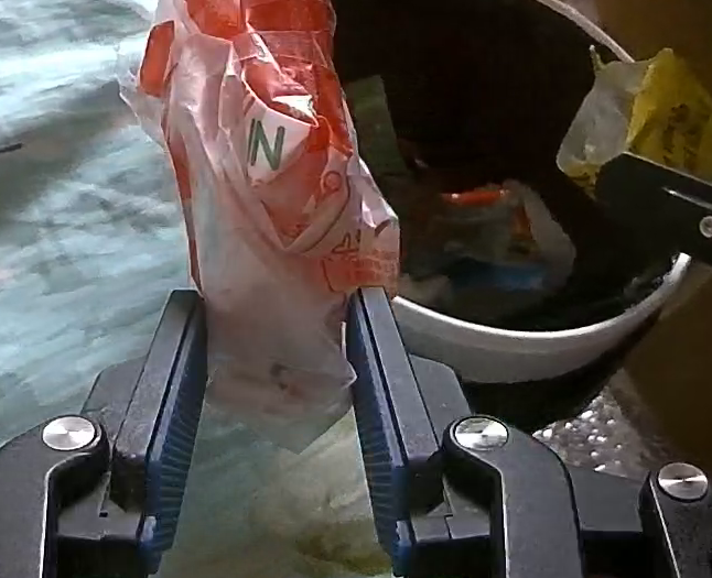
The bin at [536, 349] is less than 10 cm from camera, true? no
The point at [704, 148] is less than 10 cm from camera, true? no
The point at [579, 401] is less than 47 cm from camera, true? yes
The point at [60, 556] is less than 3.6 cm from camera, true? no
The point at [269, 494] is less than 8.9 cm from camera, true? no
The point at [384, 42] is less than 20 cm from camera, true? no
